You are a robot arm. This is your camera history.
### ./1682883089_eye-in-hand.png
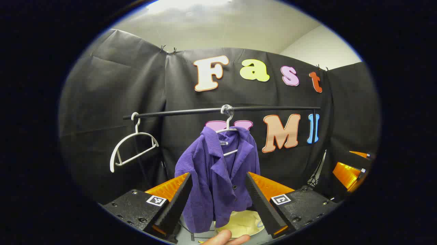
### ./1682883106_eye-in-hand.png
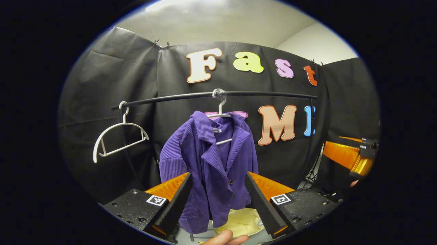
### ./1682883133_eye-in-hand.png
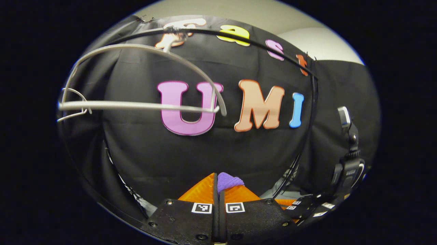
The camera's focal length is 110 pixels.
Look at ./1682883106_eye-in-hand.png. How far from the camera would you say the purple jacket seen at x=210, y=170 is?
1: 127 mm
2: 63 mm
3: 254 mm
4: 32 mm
3: 254 mm
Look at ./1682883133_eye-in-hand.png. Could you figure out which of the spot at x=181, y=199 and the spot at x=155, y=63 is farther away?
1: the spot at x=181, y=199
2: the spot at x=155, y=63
2: the spot at x=155, y=63
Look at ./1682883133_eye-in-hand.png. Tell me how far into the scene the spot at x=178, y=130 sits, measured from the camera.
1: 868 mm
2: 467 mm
2: 467 mm
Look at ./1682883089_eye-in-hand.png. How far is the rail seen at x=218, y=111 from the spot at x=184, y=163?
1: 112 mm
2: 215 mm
2: 215 mm
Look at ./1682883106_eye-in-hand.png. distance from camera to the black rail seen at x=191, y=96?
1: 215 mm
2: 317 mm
2: 317 mm
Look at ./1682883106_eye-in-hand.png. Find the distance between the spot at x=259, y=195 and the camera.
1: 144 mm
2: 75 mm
2: 75 mm
